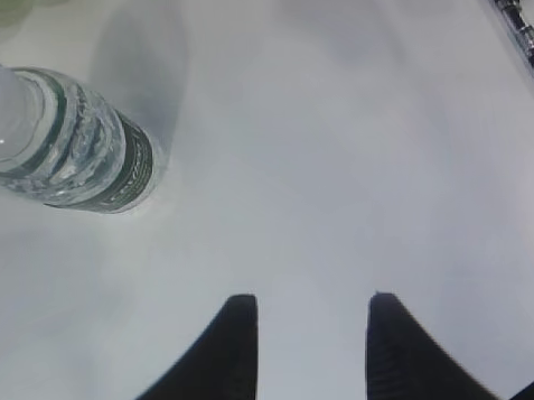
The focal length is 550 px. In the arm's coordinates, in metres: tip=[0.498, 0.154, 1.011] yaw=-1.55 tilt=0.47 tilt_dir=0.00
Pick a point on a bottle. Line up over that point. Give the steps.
Bottle: at (38, 131)
Where the gripper would land: (303, 273)
Offset right in the picture: about -0.109 m
Offset up in the picture: about 0.064 m
Picture right, in the arm's axes = (cos(yaw), sin(yaw)) = (cos(-1.55), sin(-1.55)) = (0.021, -1.000)
Picture up, in the arm's axes = (-sin(yaw), cos(yaw)) = (1.000, 0.021)
Move = offset right * picture right + offset up * picture up = -0.109 * (0.021, -1.000) + 0.064 * (1.000, 0.021) = (0.062, 0.110) m
Target = tip + move = (0.498, 0.154) + (0.062, 0.110) = (0.560, 0.264) m
Distance to move = sqrt(0.062^2 + 0.110^2) = 0.126 m
Already lined up (within 0.02 m)? 0.126 >= 0.02, so no
